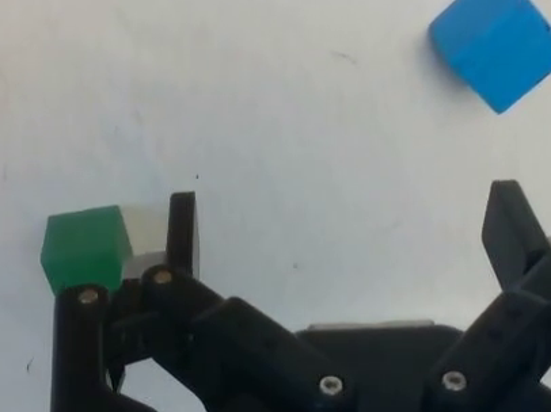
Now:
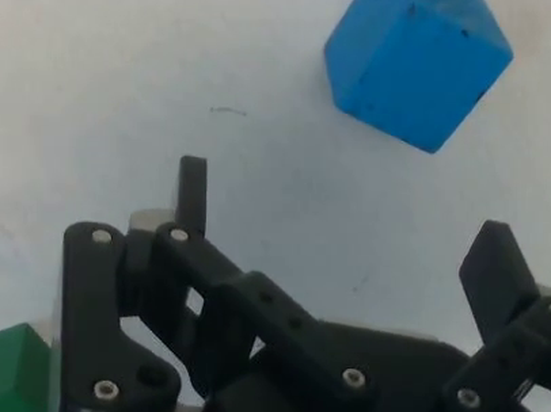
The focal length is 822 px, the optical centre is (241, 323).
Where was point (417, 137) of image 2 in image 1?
[493, 97]
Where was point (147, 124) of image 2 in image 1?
[282, 53]
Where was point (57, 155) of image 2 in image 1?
[205, 62]
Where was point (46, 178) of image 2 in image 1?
[188, 79]
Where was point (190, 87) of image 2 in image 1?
[324, 32]
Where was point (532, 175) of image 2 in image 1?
[536, 164]
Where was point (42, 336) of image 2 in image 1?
[125, 221]
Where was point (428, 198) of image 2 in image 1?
[459, 165]
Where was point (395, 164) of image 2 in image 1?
[446, 131]
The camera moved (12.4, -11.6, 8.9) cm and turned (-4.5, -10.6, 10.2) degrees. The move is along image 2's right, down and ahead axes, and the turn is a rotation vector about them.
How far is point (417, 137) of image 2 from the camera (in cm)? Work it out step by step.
Same point in image 1: (493, 97)
Lens distortion: small
Without the rotation = (493, 97) rotated by (4.5, 10.6, -10.2) degrees = (624, -54)
Disparity in x = 624 - 417 = 207 px
Pixels from centre = 624 - 241 = 383 px
Depth = (focal length · move right - pixels from centre · move ahead) / disparity = (822 · 12.4 - 383 · 8.9) / 207 = (10192.8 - 3408.7) / 207 = 6784.1 / 207 = 32.8 cm
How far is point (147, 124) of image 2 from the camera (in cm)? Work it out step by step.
Same point in image 1: (282, 53)
Lens distortion: small
Without the rotation = (282, 53) rotated by (4.5, 10.6, -10.2) degrees = (383, -44)
Disparity in x = 383 - 147 = 236 px
Pixels from centre = 383 - 241 = 142 px
Depth = (focal length · move right - pixels from centre · move ahead) / disparity = (822 · 12.4 - 142 · 8.9) / 236 = (10192.8 - 1263.8) / 236 = 8929 / 236 = 37.8 cm
